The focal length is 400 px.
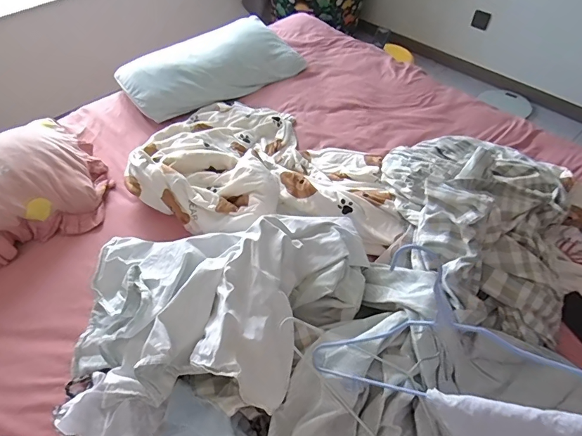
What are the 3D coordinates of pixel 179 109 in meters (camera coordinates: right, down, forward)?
(-0.392, -0.382, 1.354)

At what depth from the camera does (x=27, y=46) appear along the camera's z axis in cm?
190.2

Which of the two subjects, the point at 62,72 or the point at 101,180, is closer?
the point at 101,180

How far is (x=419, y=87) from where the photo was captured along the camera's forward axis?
146.1 cm

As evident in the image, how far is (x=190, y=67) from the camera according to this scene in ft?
4.598

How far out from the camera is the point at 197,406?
0.710 metres

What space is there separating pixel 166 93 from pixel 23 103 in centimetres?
113.2

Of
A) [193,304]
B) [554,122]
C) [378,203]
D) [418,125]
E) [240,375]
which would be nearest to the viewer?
[240,375]

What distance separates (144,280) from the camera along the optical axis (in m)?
0.785

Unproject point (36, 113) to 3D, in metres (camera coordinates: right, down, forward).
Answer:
(-1.338, -0.548, 1.983)

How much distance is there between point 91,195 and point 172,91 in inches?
18.98

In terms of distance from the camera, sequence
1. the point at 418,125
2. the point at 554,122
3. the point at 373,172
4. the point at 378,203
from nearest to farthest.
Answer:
the point at 378,203
the point at 373,172
the point at 418,125
the point at 554,122

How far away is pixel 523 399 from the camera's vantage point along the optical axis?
0.798 meters

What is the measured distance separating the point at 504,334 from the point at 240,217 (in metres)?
0.605

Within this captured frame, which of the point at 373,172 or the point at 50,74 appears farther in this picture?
the point at 50,74

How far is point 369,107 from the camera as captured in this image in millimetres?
1429

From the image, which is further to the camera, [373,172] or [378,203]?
[373,172]

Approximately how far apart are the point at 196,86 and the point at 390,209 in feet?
2.772

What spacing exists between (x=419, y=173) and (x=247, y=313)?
1.804ft

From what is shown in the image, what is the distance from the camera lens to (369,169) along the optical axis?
3.652 feet

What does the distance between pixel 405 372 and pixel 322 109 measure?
0.953m

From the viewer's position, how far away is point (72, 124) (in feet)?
4.429

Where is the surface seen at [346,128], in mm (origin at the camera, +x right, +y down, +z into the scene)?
(187, -304, 1337)
